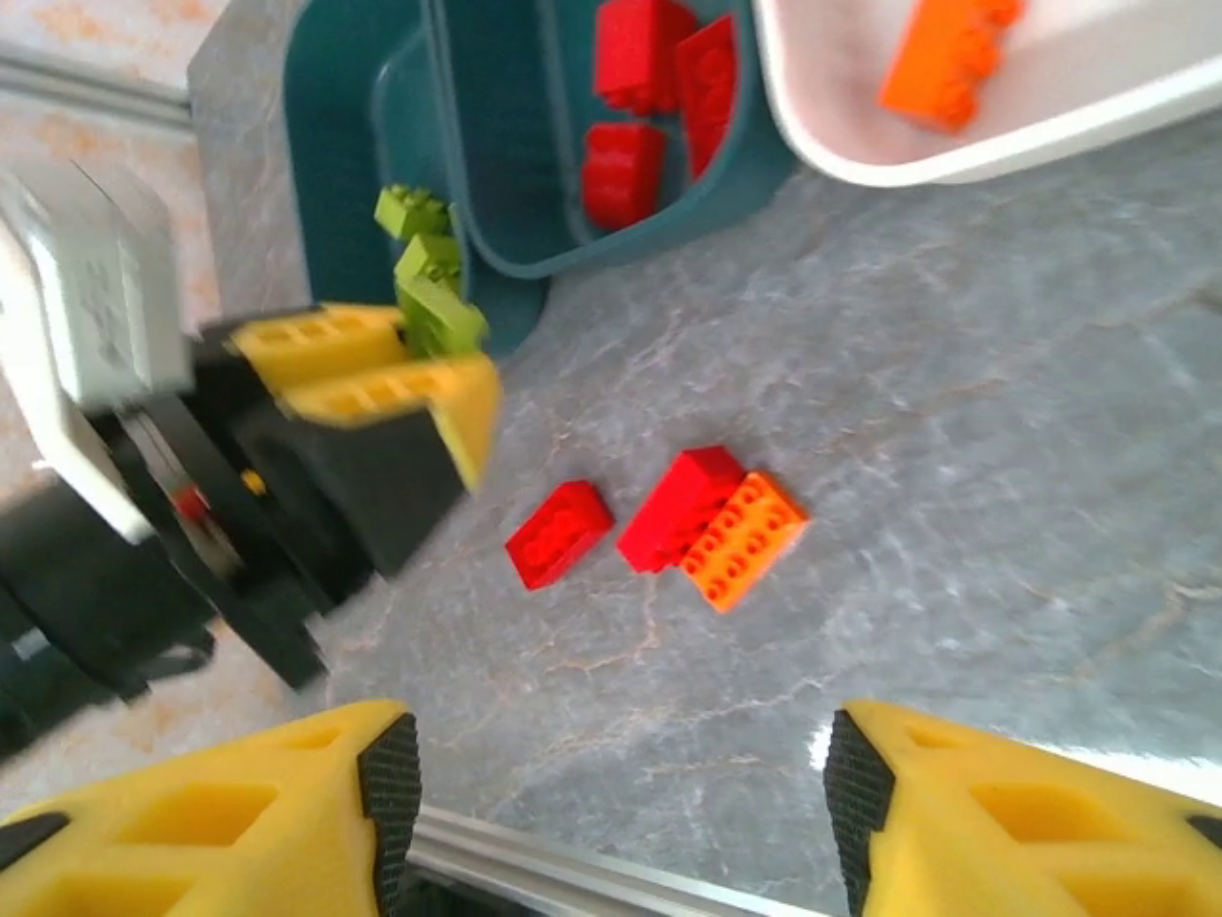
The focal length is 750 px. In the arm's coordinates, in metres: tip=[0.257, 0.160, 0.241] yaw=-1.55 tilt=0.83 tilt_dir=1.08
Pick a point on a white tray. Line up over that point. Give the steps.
White tray: at (1096, 71)
Where the gripper would land: (1071, 514)
Gap right in the image ≈ 0.003 m
Gap up in the image ≈ 0.145 m
Image right, in the arm's axes = (cos(yaw), sin(yaw)) = (cos(-1.55), sin(-1.55)) = (0.021, -1.000)
Image up, in the arm's axes = (-sin(yaw), cos(yaw)) = (1.000, 0.021)
Move = gap right × image right + gap up × image up = 0.003 × (0.021, -1.000) + 0.145 × (1.000, 0.021) = (0.145, 0.000) m
New position = tip + move = (0.257, 0.160) + (0.145, 0.000) = (0.402, 0.160) m
Distance to move = √(0.145² + 0.000²) = 0.145 m
Already lined up (within 0.02 m)? 0.145 ≥ 0.02, so no
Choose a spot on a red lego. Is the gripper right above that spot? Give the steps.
Red lego: at (701, 478)
Where the gripper would land: (1071, 514)
Gap right in the image ≈ -0.133 m
Gap up in the image ≈ 0.005 m
Image right, in the arm's axes = (cos(yaw), sin(yaw)) = (cos(-1.55), sin(-1.55)) = (0.021, -1.000)
Image up, in the arm's axes = (-sin(yaw), cos(yaw)) = (1.000, 0.021)
Move = gap right × image right + gap up × image up = -0.133 × (0.021, -1.000) + 0.005 × (1.000, 0.021) = (0.002, 0.133) m
New position = tip + move = (0.257, 0.160) + (0.002, 0.133) = (0.259, 0.293) m
Distance to move = √(0.002² + 0.133²) = 0.133 m
Lined up (within 0.02 m)? 0.133 ≥ 0.02, so no
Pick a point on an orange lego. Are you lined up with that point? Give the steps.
Orange lego: at (760, 524)
Where the gripper would land: (1071, 514)
Gap right in the image ≈ -0.116 m
Gap up in the image ≈ -0.017 m
Image right, in the arm's axes = (cos(yaw), sin(yaw)) = (cos(-1.55), sin(-1.55)) = (0.021, -1.000)
Image up, in the arm's axes = (-sin(yaw), cos(yaw)) = (1.000, 0.021)
Move = gap right × image right + gap up × image up = -0.116 × (0.021, -1.000) + (-0.017) × (1.000, 0.021) = (-0.019, 0.116) m
New position = tip + move = (0.257, 0.160) + (-0.019, 0.116) = (0.238, 0.276) m
Distance to move = √((-0.019)² + 0.116²) = 0.118 m
Lined up (within 0.02 m)? 0.118 ≥ 0.02, so no
